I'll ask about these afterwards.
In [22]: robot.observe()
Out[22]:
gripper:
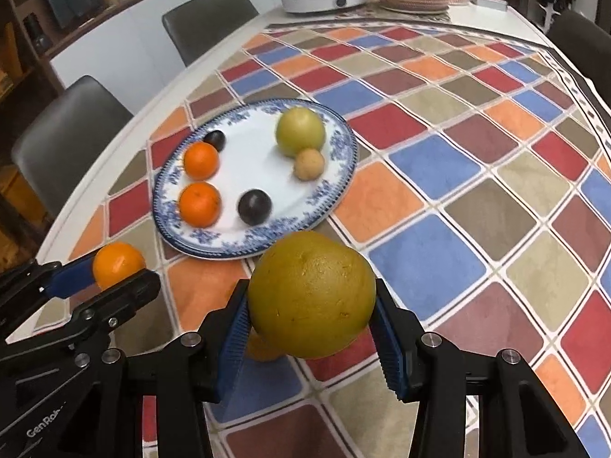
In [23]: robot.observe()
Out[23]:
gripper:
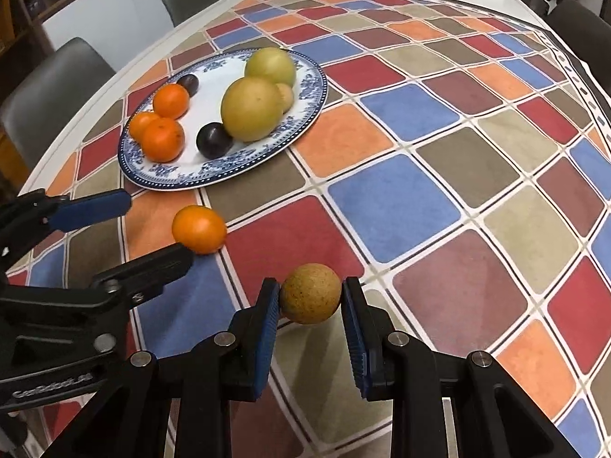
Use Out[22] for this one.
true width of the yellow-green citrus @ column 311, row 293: 0.047m
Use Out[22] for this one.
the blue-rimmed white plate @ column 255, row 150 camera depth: 0.301m
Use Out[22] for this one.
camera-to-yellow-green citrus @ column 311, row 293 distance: 0.090m
